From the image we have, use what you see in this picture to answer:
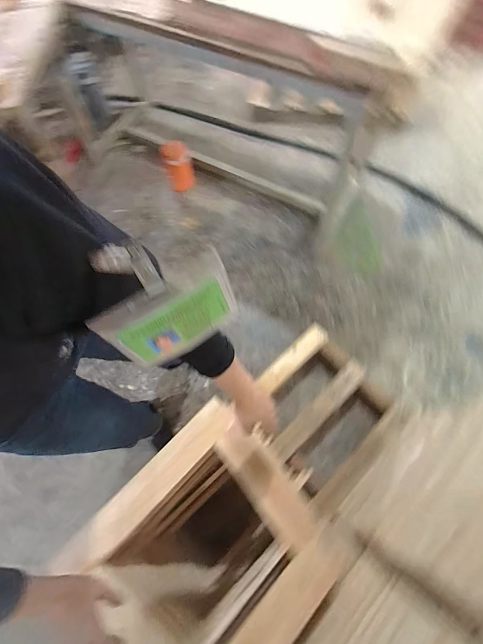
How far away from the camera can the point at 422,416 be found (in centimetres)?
105.9

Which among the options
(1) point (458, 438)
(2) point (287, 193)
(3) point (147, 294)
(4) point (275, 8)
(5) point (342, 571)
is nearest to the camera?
(3) point (147, 294)

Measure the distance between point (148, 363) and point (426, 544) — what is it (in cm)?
65.0

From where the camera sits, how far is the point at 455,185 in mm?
2053

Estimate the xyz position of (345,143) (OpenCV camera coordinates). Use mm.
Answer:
(608, -1048, 1780)

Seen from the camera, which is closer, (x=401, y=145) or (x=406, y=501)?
(x=406, y=501)

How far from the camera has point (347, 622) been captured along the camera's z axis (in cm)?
58.6

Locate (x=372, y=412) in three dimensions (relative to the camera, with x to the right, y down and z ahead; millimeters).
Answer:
(554, 382, 1284)

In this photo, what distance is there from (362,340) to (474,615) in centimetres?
111.5

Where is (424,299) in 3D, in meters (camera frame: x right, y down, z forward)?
(0.983, -0.118, 1.626)

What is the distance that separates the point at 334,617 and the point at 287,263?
129.2cm

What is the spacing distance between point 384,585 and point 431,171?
2343 mm

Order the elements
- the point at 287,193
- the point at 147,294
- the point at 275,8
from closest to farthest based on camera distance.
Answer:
the point at 147,294 < the point at 275,8 < the point at 287,193

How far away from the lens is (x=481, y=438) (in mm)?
707

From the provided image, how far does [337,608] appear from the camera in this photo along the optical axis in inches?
25.22

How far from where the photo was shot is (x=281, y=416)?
1247 millimetres

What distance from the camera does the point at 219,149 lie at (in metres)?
2.031

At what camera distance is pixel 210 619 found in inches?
25.10

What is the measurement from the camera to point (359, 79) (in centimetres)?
84.9

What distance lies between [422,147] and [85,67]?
2.237 metres

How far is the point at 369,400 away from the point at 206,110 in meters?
2.171

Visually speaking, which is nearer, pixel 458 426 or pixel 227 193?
pixel 458 426
